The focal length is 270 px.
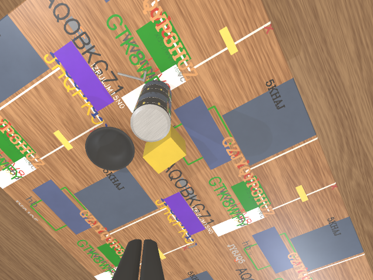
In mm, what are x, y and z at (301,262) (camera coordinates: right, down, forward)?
(269, 290, 665)

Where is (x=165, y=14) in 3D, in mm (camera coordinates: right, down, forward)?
(-33, -191, 415)

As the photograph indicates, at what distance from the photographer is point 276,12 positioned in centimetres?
122.9

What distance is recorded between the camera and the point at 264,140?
1.696 feet

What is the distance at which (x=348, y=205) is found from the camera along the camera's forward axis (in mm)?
1727

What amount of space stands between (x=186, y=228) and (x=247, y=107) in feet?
0.98

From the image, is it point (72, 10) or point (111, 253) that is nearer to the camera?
point (72, 10)

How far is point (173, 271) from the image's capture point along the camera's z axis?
66.7 cm

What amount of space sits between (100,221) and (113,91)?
300 millimetres

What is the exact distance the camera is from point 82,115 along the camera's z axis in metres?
0.48

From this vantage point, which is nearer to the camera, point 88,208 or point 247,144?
point 247,144

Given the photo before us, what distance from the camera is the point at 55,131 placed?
490mm

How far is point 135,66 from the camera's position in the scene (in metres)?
0.45

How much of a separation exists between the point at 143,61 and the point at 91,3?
4.45 inches

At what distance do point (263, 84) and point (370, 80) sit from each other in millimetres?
1206

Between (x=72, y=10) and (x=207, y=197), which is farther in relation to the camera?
(x=207, y=197)

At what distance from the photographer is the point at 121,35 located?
0.42 metres
